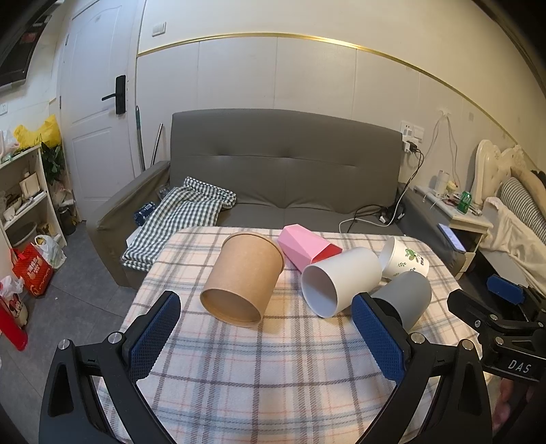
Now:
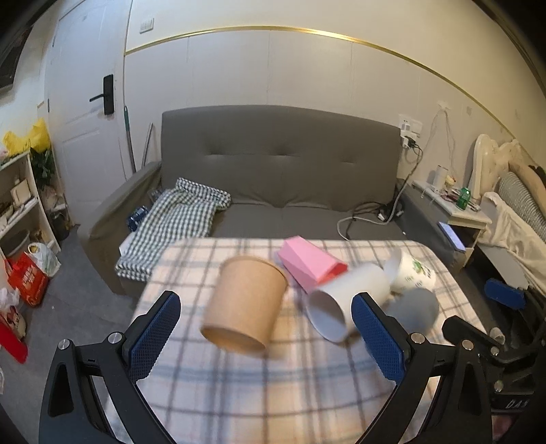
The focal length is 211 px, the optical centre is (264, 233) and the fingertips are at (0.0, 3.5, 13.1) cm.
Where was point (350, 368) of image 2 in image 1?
[343, 346]
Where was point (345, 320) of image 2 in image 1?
[337, 297]
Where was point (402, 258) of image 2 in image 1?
[395, 245]
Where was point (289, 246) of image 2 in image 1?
[287, 232]
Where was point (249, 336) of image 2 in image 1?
[245, 300]
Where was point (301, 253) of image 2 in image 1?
[298, 238]
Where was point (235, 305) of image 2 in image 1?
[234, 272]
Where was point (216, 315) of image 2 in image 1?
[215, 281]
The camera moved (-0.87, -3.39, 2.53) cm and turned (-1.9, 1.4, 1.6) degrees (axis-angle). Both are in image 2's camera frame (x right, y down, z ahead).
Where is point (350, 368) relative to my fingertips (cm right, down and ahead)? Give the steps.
Same point in image 1: (343, 346)
Lens distortion: too large to triangulate
Depth ≈ 19.7 cm
Right of the camera ≈ 10.2 cm
Down from the camera ≈ 16.1 cm
Offset = (right, down, depth) - fingertips = (10.2, 16.1, 19.7) - (0.0, 3.5, 13.1) = (10.2, 12.6, 6.6) cm
If I closed now, would that point be between the fingertips? no
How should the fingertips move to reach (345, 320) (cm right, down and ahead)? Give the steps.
Same point in image 1: (337, 297)
Lens distortion: too large to triangulate
Depth ≈ 19.5 cm
Right of the camera ≈ 8.4 cm
Down from the camera ≈ 9.1 cm
Offset = (right, down, depth) - fingertips = (8.4, 9.1, 19.5) - (0.0, 3.5, 13.1) = (8.4, 5.6, 6.4) cm
If I closed now, would that point be between the fingertips? no
